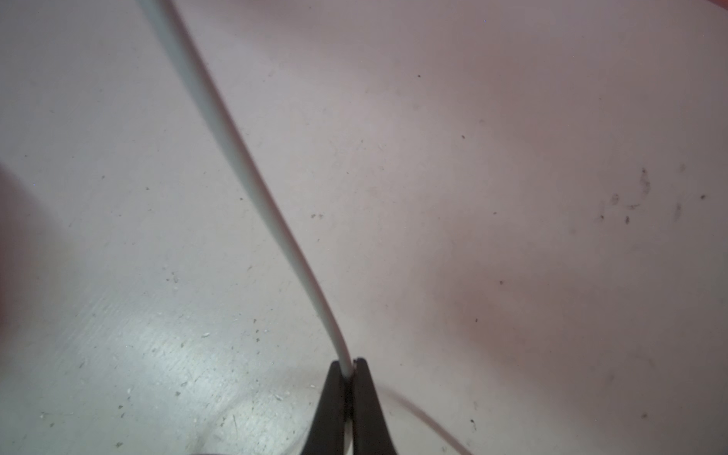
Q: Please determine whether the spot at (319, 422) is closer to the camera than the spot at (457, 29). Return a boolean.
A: true
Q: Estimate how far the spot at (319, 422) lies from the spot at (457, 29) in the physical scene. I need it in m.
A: 0.254 meters
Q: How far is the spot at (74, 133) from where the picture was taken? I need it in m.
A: 0.187 meters
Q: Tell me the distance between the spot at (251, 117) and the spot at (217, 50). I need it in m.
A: 0.064 meters
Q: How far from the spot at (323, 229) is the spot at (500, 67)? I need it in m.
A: 0.178 meters
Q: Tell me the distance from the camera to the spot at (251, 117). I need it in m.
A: 0.193 meters
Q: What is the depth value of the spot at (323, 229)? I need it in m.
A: 0.181 meters
